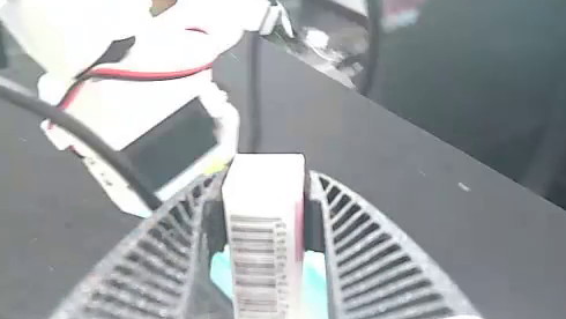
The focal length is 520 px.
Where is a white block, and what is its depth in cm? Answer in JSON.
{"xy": [261, 261], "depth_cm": 12.4}
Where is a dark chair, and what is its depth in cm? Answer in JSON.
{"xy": [478, 43], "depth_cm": 74.0}
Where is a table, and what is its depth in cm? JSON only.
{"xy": [421, 205], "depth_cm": 45.0}
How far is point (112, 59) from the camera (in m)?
0.18
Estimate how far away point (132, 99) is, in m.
0.18
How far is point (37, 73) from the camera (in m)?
0.58
